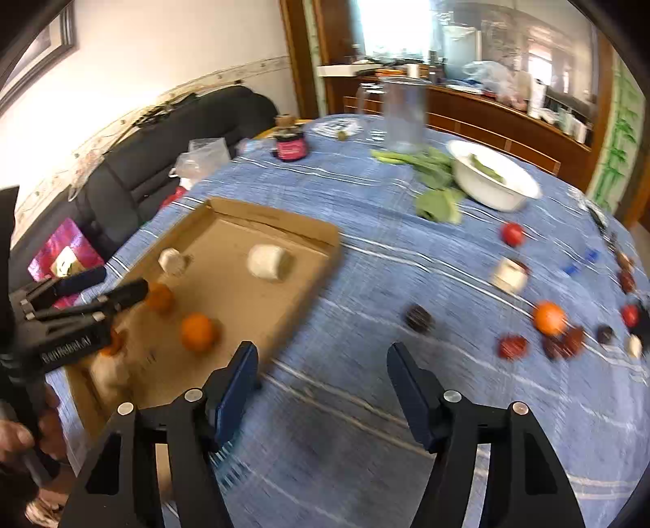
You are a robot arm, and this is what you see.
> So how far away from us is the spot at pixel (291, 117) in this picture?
Around 35.4 centimetres.
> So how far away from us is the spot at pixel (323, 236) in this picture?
Around 23.8 centimetres.
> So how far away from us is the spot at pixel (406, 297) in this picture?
Around 21.5 centimetres.
